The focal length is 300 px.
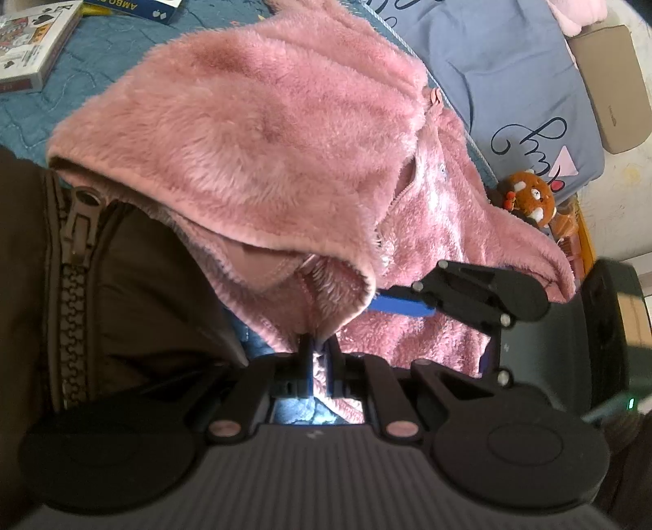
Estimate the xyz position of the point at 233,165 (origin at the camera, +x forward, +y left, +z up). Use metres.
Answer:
(0.105, 0.030, 0.037)

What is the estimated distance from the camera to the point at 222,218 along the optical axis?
108 millimetres

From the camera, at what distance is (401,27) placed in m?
0.495

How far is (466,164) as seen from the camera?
425 mm

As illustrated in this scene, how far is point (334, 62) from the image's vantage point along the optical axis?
203 millimetres

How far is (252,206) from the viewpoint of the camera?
11.2 cm

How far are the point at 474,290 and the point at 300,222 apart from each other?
132 mm

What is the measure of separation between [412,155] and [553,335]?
0.770 ft

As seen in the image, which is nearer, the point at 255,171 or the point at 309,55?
the point at 255,171

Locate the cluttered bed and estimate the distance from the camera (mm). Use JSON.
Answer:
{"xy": [81, 93], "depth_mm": 112}

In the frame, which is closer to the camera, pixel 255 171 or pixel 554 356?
pixel 255 171

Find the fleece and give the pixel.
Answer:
(265, 142)

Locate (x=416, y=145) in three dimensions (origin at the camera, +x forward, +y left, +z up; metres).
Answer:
(0.320, -0.118, 0.141)

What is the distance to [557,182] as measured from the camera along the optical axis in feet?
2.054

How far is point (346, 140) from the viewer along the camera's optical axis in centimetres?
21.9

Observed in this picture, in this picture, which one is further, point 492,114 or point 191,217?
point 492,114

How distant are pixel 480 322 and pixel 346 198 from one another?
11.4cm

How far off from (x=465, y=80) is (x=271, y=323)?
0.711m

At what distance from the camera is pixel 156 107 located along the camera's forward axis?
0.295 feet
